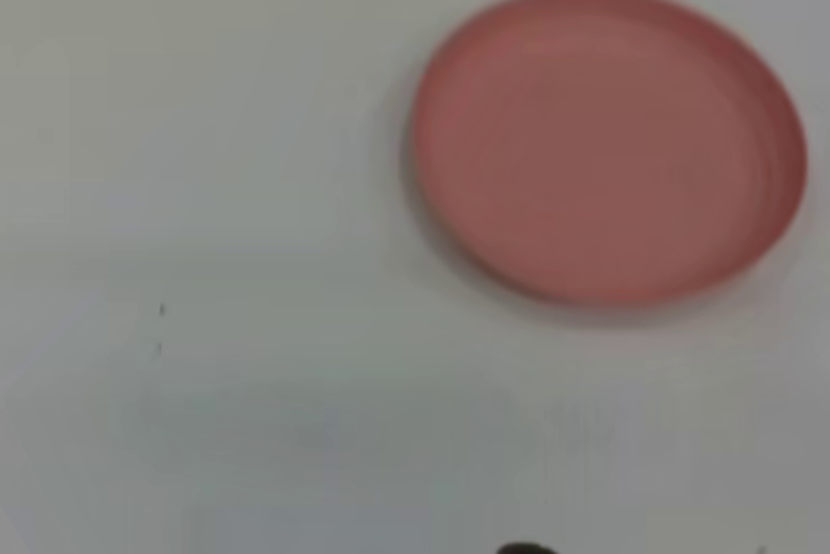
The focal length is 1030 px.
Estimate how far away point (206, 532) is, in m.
0.46
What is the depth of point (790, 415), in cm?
48.7
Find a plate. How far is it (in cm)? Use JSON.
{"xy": [610, 143], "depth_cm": 54.8}
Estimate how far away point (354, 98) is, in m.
0.56
